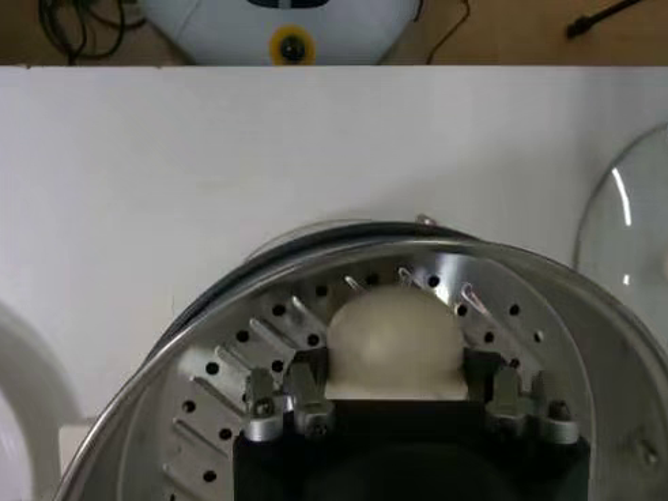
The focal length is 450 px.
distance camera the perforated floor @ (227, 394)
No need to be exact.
0.24 m.
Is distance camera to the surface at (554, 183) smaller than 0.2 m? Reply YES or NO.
NO
